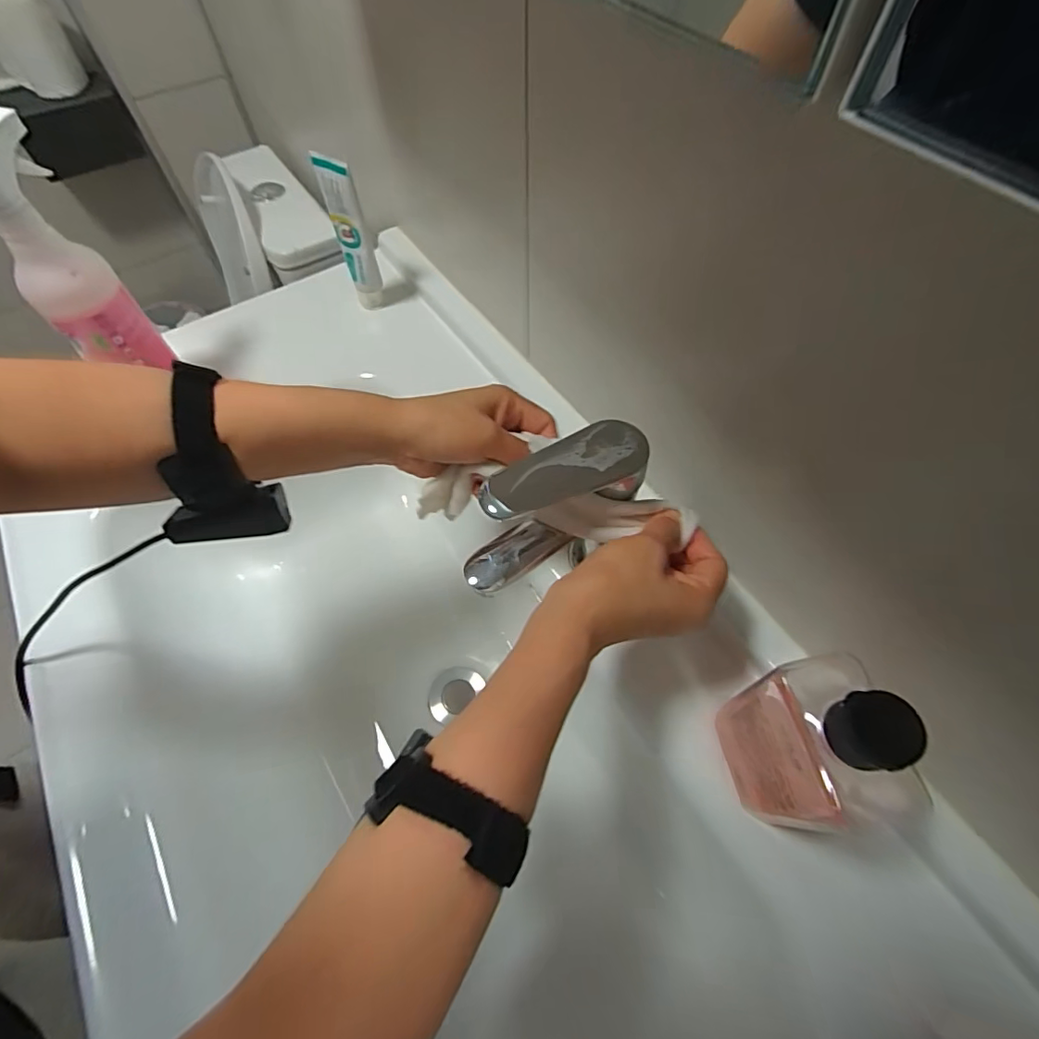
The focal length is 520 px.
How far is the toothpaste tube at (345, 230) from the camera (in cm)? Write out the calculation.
Endpoints: (326, 157), (379, 306)
True size: about 17.1 cm
Size in the image = sqrt((379 - 326)^2 + (306 - 157)^2) = 158 px
Distance from the camera = focal length * true size / size in the image = 520 * 17.1 / 158 = 56.3 cm
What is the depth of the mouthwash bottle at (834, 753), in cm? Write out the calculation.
Endpoints: (717, 737), (927, 737)
True size: about 11.3 cm
Size in the image = 927 - 717 = 210 px
Distance from the camera = focal length * true size / size in the image = 520 * 11.3 / 210 = 28.0 cm
